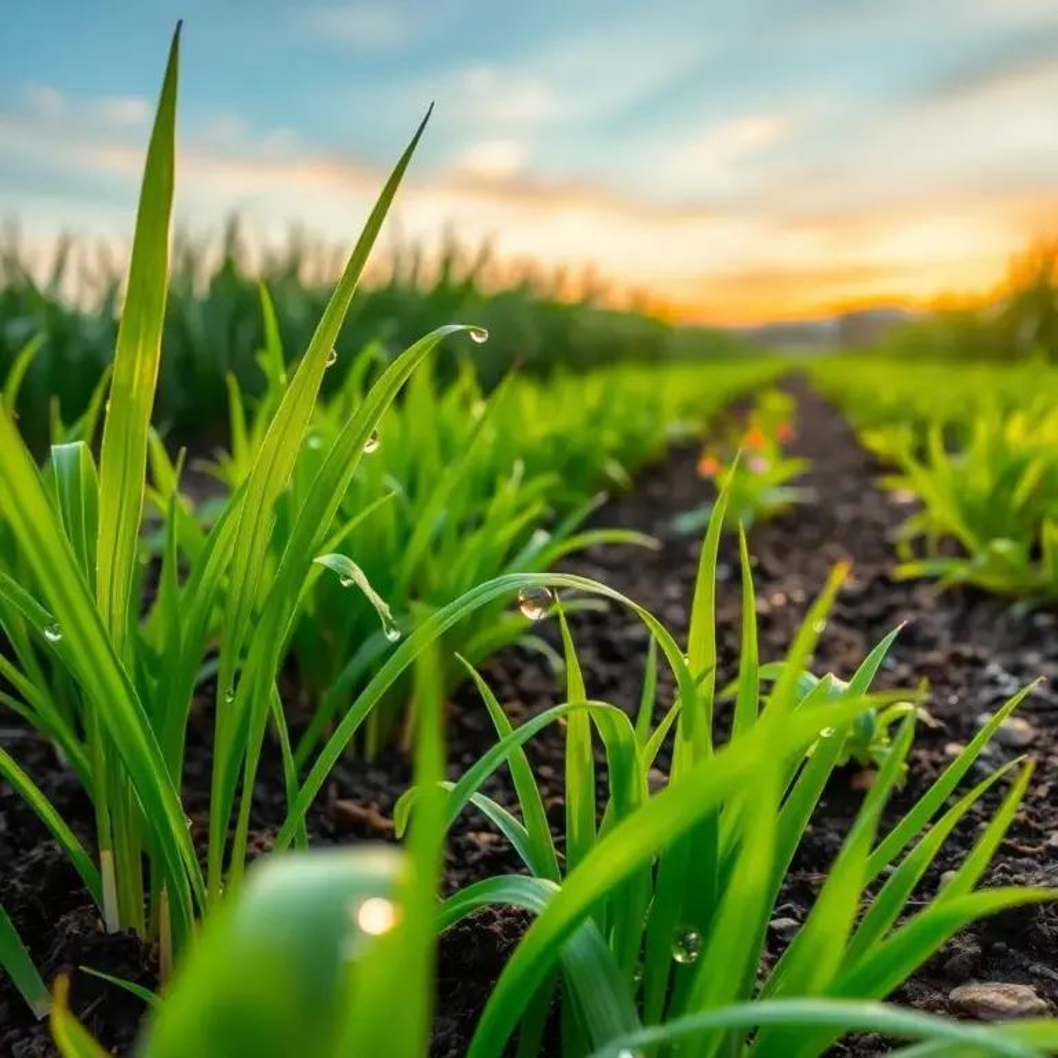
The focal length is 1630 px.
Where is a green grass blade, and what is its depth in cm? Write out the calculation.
Location: (135, 372)
Edges: (119, 653), (179, 30)
Size in pixels = √((179 − 119)² + (653 − 30)²) = 626 px
Real size ≈ 12.9 cm
Depth = focal length × real size ÷ size in pixels = 1630 × 12.9 ÷ 626 = 33.6 cm
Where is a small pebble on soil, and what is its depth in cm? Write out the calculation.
Location: (996, 1002)
Edges: (948, 998), (1046, 1004)
Size in pixels = √((1046 − 948)² + (1004 − 998)²) = 98 px
Real size ≈ 2.3 cm
Depth = focal length × real size ÷ size in pixels = 1630 × 2.3 ÷ 98 = 38.3 cm
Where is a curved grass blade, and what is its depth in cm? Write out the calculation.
Location: (575, 955)
Edges: (478, 882), (638, 1021)
Size in pixels = √((638 − 478)² + (1021 − 882)²) = 212 px
Real size ≈ 4.0 cm
Depth = focal length × real size ÷ size in pixels = 1630 × 4.0 ÷ 212 = 30.8 cm
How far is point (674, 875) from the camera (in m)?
0.329
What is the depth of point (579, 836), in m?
0.349
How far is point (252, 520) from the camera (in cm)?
35.1
